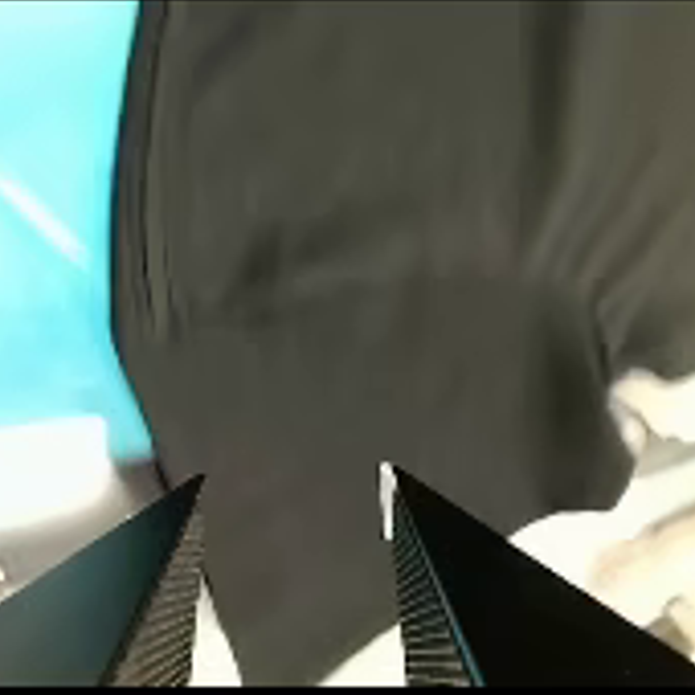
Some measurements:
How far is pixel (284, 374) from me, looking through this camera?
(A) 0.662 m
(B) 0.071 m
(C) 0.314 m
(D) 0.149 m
(C) 0.314 m
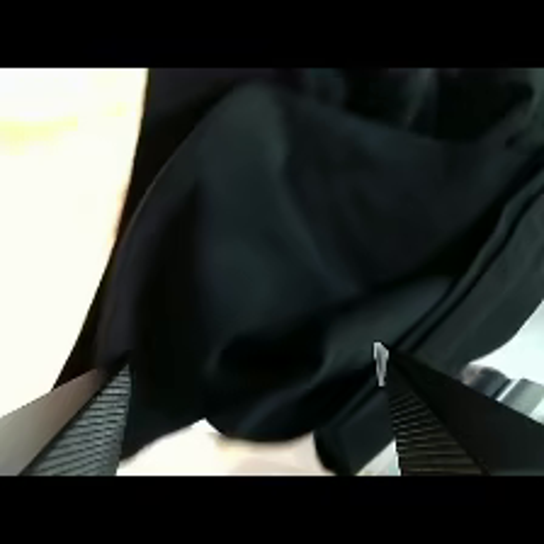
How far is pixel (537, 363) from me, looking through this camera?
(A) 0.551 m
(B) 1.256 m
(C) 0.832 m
(A) 0.551 m
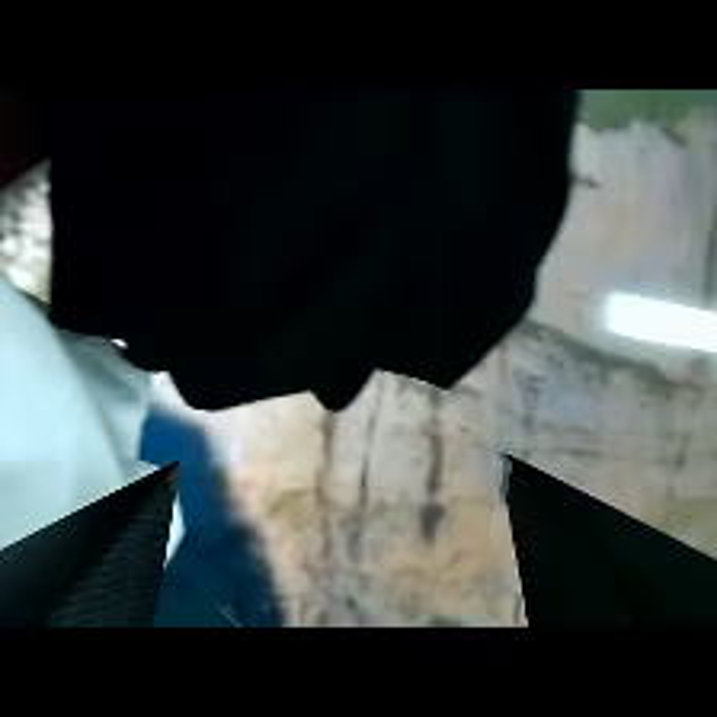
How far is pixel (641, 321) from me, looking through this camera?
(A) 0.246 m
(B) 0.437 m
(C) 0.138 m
(B) 0.437 m
